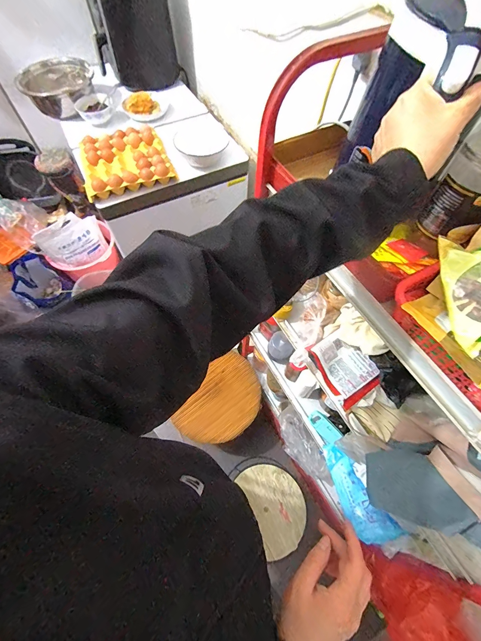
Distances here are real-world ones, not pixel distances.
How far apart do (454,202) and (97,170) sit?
943 mm

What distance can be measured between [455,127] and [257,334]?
2.842 ft

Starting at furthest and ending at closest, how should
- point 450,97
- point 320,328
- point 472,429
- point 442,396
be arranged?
point 320,328 → point 442,396 → point 472,429 → point 450,97

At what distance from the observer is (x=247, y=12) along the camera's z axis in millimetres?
1071

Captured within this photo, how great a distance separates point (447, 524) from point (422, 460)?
0.09 m

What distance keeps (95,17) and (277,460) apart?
1.88 meters

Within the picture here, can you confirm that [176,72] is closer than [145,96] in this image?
No

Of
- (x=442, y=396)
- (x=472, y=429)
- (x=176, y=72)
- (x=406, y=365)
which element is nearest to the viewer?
(x=472, y=429)

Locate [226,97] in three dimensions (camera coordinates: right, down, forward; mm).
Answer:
(-62, -967, 1237)

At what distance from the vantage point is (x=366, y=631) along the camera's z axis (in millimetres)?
1154

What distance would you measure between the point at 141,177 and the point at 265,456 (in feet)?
4.03

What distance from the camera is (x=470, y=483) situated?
44.8cm

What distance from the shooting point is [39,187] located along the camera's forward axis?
1624 mm

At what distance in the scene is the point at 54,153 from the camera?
1429 mm

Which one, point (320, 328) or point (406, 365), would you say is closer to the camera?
point (406, 365)

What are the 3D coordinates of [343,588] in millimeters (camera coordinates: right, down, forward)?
(103, 269, 286)

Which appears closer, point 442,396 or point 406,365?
point 442,396

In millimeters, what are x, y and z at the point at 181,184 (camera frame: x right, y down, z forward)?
(-194, -451, 948)

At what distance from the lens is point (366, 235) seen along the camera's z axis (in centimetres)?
28.0

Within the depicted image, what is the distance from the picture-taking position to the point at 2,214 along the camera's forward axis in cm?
136.1

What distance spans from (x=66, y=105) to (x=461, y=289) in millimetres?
1354

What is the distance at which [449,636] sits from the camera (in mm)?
739

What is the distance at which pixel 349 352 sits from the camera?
66.3cm
